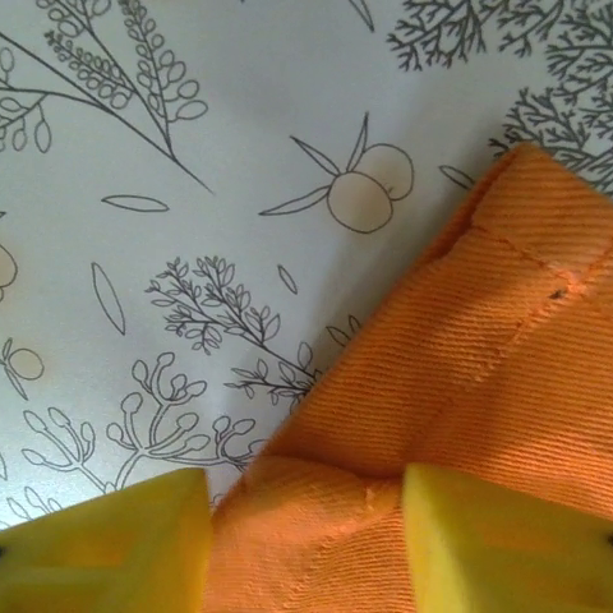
With respect to the fingers, the orange cloth near <526, 363> is located on the right.
In the eye-in-hand camera, the up/down gap between the gripper's aim and the orange cloth near <526, 363> is 2.7 cm up.
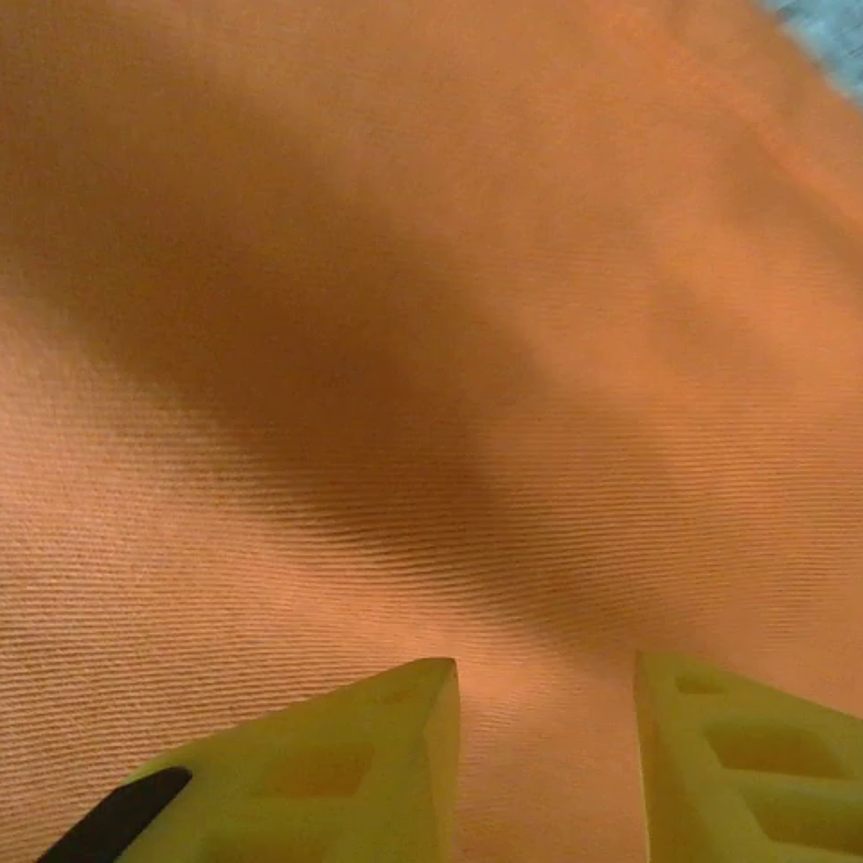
In the eye-in-hand camera, the up/down gap between the gripper's aim and the tan cloth near <529, 340> is 2.9 cm up.
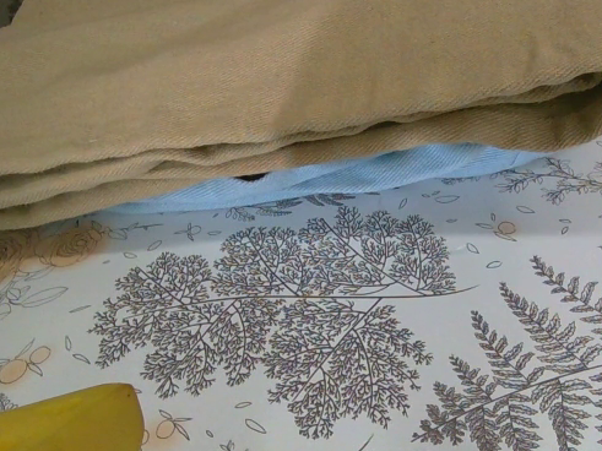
In the eye-in-hand camera, the up/down gap between the gripper's aim and the tan cloth near <162, 63> is 4.8 cm up.
